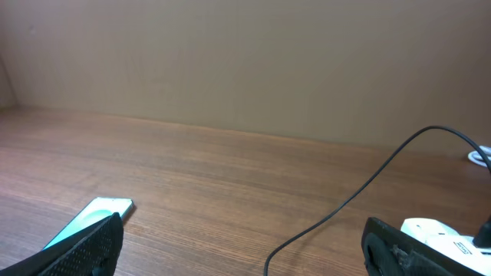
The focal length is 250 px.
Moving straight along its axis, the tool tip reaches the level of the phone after 0.22 m.
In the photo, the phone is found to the left of the gripper.
